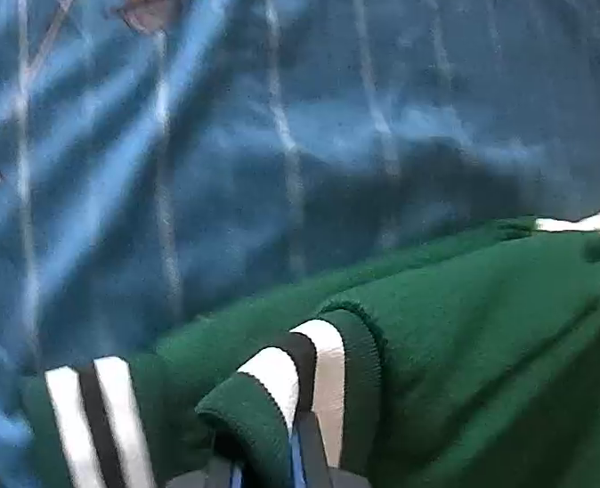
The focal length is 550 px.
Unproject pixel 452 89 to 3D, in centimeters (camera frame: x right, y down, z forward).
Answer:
(10.5, -10.6, 35.8)

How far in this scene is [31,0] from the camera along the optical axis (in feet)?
0.767

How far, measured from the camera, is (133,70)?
0.252 meters

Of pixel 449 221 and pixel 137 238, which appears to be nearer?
pixel 137 238

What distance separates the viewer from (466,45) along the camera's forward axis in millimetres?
371

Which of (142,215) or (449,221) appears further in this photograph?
(449,221)

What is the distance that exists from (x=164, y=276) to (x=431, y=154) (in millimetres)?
183

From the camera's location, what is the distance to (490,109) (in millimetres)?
381

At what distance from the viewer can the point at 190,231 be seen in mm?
265

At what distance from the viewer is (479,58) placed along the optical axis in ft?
1.239

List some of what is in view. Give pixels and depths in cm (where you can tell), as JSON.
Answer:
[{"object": "blue striped bed cover", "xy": [258, 80], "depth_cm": 27.7}, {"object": "large green knit garment", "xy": [507, 374]}]

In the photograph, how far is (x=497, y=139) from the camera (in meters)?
0.382

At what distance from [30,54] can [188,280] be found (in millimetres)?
139

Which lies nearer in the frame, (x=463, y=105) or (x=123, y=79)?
(x=123, y=79)

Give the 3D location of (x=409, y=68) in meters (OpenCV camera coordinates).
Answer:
(0.071, -0.113, 0.335)

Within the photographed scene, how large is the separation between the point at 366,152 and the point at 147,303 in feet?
0.485

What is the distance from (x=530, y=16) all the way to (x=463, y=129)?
16.7 centimetres

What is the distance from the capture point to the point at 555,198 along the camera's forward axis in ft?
1.384
